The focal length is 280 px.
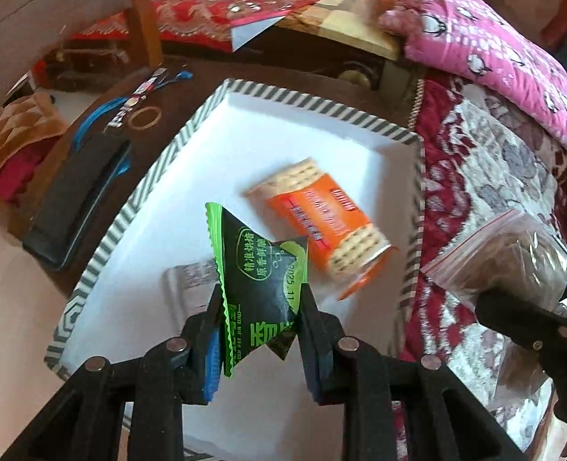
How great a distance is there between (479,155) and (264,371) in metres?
0.41

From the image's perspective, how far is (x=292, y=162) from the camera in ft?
0.87

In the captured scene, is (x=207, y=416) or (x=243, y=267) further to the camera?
(x=207, y=416)

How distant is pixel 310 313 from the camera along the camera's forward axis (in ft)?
0.32

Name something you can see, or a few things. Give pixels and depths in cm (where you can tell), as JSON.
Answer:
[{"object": "orange cracker pack", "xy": [327, 228], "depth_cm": 21.1}, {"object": "rubber band", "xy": [146, 116]}, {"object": "black case", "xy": [81, 201], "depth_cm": 21.6}, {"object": "silver-grey packet", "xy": [188, 290], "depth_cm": 19.8}, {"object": "pink pillow", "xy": [501, 53]}]

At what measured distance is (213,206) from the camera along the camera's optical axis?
0.10 meters

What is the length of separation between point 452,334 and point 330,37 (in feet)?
1.74

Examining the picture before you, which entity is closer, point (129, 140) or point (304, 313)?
point (304, 313)

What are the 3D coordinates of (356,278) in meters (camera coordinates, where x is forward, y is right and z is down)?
(0.198, 0.055, 0.036)

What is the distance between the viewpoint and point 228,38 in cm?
48.0

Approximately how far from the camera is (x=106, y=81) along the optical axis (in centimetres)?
75.7

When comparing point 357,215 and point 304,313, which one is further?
point 357,215

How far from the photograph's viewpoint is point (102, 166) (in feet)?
0.77

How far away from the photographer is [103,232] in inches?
8.49

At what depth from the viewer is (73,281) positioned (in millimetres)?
190

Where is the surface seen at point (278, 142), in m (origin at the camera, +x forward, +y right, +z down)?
(0.274, -0.005, -0.091)

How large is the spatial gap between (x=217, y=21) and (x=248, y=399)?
2.135ft

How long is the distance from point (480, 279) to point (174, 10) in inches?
28.33
